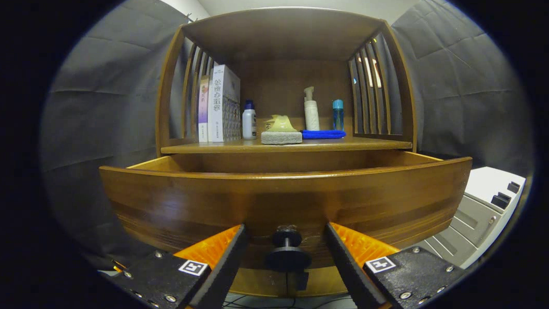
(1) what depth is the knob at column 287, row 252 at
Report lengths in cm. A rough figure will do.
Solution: Maybe 11 centimetres.
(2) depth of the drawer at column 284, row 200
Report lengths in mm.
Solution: Looks like 145 millimetres.
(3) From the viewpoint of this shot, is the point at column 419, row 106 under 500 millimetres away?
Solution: Nope.
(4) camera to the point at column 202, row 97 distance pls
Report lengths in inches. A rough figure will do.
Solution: Roughly 18 inches.
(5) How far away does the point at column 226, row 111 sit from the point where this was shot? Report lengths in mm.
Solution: Around 449 millimetres.
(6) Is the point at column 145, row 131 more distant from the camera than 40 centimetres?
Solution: Yep.
